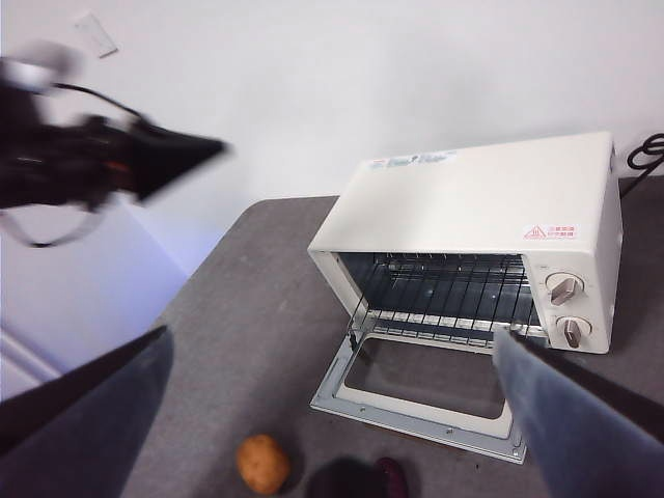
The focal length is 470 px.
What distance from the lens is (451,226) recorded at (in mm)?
567

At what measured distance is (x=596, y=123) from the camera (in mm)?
742

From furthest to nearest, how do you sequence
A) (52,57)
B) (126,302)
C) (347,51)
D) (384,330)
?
(126,302) → (347,51) → (384,330) → (52,57)

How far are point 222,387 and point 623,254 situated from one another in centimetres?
67.3

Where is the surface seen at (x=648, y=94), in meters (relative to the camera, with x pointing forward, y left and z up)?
(0.676, -0.445, 0.221)

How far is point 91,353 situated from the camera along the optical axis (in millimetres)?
1565

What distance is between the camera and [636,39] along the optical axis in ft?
2.076

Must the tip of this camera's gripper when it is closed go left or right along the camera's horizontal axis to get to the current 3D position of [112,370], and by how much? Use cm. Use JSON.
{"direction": "left", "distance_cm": 4.8}

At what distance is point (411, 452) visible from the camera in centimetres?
60.3

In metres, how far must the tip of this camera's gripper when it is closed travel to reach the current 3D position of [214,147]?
0.351

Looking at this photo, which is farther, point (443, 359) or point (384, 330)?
point (384, 330)

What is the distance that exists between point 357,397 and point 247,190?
0.783m

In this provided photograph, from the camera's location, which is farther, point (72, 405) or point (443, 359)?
point (443, 359)

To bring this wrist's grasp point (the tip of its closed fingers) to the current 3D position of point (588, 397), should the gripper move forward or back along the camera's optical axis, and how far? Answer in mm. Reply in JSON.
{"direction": "back", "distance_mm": 40}

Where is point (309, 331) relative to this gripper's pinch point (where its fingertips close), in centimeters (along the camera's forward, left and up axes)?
(69.9, 5.5, -12.4)

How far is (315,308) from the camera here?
86.9cm

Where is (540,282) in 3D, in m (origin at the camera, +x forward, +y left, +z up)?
(0.514, -0.218, -0.039)

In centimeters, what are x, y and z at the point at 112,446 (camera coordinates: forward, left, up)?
(9.9, 4.8, -4.2)

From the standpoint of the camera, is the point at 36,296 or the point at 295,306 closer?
the point at 295,306

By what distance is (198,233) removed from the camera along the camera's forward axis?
1.561 metres

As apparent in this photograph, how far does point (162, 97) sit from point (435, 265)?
2.649 ft

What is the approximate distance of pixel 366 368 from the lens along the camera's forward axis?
0.725 metres

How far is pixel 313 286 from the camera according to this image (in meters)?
0.916

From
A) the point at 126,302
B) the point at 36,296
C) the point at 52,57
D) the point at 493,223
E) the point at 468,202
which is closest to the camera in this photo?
the point at 52,57

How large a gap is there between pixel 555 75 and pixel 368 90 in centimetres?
32.2

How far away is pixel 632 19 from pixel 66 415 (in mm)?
765

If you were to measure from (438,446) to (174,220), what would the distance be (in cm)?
122.5
